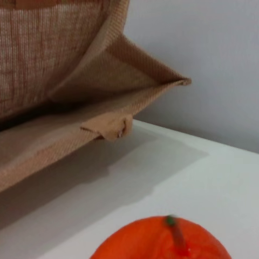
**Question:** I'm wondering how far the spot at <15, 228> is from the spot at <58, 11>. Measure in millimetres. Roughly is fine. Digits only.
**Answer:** 226

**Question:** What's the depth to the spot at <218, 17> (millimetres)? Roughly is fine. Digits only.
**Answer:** 396

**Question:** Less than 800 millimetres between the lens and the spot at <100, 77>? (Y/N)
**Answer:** Y

